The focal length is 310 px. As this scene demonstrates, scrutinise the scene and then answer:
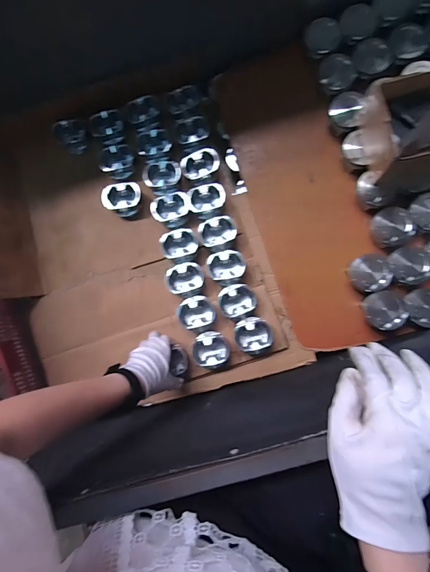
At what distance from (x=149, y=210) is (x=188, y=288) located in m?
0.19

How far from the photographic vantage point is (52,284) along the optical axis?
71.6cm

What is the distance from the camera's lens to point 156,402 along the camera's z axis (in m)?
0.67

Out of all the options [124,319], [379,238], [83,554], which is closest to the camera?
[83,554]

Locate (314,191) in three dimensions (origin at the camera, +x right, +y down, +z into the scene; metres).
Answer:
(0.226, -0.215, 0.714)

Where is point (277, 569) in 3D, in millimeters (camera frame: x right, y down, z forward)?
(54, 247, 266)

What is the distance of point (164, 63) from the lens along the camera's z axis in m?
0.69

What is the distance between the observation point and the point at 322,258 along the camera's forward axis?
70.7 centimetres

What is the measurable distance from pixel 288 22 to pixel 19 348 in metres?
1.15

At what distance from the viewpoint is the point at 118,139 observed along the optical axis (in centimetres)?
72.1

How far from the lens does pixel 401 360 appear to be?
30.6 centimetres

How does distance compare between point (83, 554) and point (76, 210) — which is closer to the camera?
point (83, 554)

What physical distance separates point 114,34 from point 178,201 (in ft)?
1.11

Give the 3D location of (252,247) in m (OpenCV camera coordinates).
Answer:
(0.081, -0.085, 0.683)

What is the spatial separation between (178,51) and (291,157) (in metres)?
0.34

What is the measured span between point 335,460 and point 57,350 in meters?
0.62

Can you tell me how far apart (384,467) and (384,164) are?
524 mm

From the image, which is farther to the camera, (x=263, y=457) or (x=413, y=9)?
(x=413, y=9)

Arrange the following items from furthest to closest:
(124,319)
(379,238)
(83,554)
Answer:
1. (124,319)
2. (379,238)
3. (83,554)

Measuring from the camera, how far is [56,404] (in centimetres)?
35.3

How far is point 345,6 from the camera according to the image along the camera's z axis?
0.62 m

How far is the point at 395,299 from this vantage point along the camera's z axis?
0.61m

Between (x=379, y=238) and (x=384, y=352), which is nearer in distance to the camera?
(x=384, y=352)
